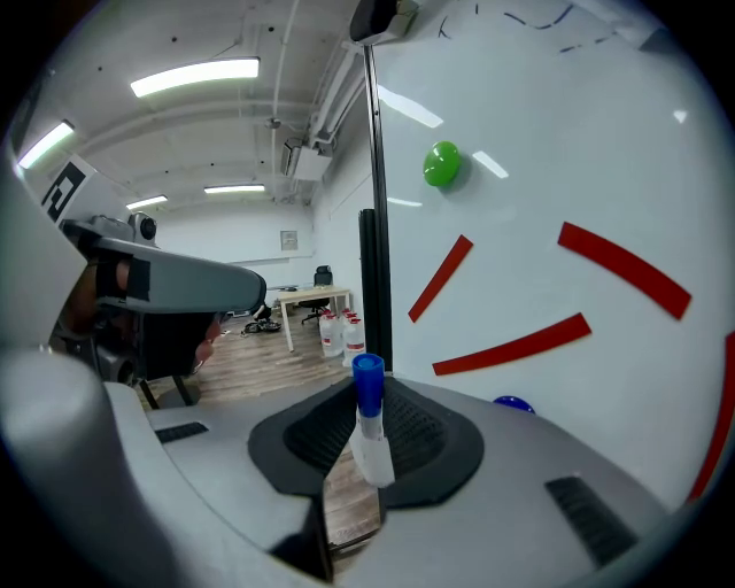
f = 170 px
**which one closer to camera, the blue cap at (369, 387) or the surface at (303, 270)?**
the blue cap at (369, 387)

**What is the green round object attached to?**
The green round object is on the whiteboard.

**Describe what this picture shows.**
A gripper holds a blue-capped marker in front of a whiteboard with red strips and a green round object on it, with a table, a chair and some white jugs in the room behind.

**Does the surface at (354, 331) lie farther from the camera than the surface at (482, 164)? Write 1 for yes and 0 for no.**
1

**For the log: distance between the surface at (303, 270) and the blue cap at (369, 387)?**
4680 millimetres

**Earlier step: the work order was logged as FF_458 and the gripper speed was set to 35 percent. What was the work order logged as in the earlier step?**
The work order was logged as FF_458.

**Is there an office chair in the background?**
Yes, there is a black office chair by the table in the background.

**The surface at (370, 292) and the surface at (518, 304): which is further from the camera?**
the surface at (370, 292)

